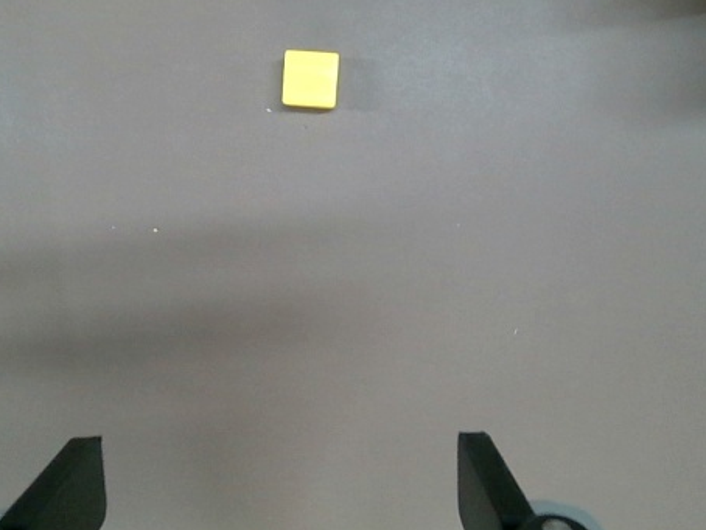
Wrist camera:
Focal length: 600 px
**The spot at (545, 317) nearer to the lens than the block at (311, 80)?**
no

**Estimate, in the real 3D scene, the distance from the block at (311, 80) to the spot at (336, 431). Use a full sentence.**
The distance separating the block at (311, 80) and the spot at (336, 431) is roughly 0.376 m.

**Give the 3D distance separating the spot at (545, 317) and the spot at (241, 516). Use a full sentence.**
The 3D distance between the spot at (545, 317) and the spot at (241, 516) comes to 0.405 m.

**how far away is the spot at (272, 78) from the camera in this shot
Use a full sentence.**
The z-distance from the camera to the spot at (272, 78) is 0.590 m.

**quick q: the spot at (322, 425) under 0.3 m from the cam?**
no

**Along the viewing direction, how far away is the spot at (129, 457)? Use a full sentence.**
Measured from the camera, the spot at (129, 457) is 0.680 m away.

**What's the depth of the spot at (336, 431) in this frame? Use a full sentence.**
From the lens, the spot at (336, 431) is about 0.674 m away.

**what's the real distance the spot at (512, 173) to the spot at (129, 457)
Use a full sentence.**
Between the spot at (512, 173) and the spot at (129, 457), the distance is 0.521 m.

